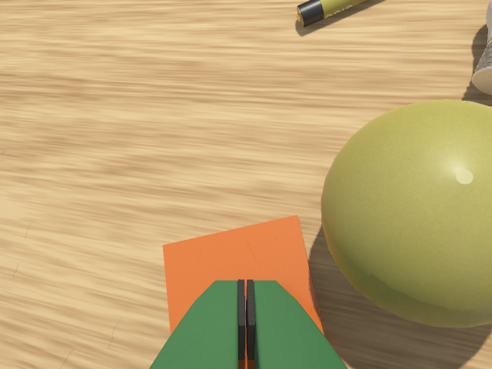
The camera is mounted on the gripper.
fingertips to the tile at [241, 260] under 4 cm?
yep
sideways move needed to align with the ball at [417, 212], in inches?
1.5 in to the right.
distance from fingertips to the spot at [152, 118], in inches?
Looks like 4.1 in.
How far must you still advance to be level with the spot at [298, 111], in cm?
Estimated 6.5 cm.
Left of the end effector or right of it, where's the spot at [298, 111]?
Right, that's it.
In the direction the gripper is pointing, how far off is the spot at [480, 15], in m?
0.076 m in the pointing direction.
